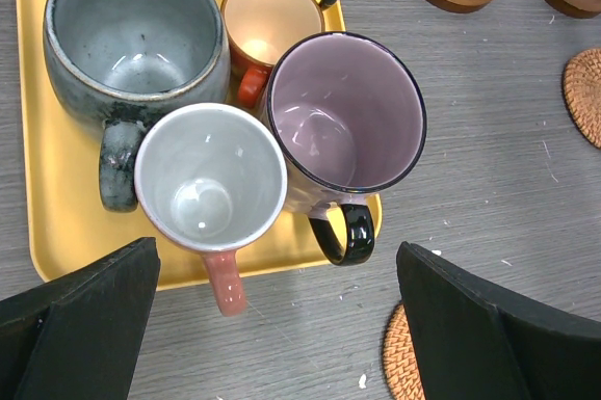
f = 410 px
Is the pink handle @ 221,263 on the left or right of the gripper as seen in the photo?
left
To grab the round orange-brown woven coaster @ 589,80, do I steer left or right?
right
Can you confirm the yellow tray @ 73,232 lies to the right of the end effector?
no
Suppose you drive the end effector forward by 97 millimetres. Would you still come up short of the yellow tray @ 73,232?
no
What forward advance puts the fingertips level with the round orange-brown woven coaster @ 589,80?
approximately 247 millimetres
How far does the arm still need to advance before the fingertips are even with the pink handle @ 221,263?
approximately 18 millimetres
